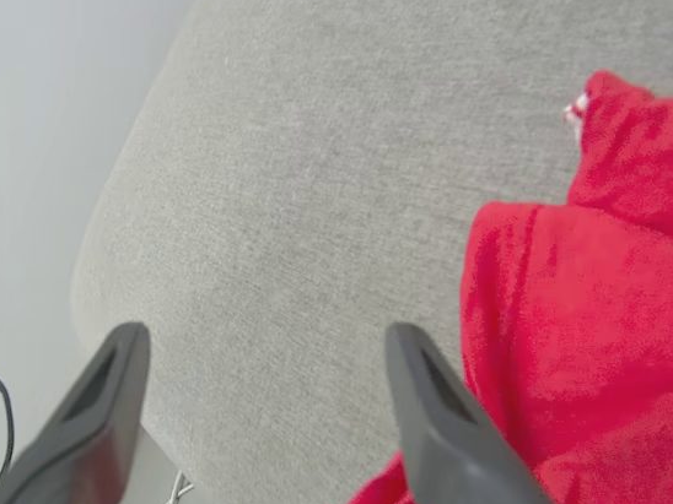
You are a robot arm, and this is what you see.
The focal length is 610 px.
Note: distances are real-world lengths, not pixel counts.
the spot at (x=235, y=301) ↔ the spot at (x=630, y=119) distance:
20.6 cm
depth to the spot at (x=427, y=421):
8.6 cm
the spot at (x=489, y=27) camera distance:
25.7 cm
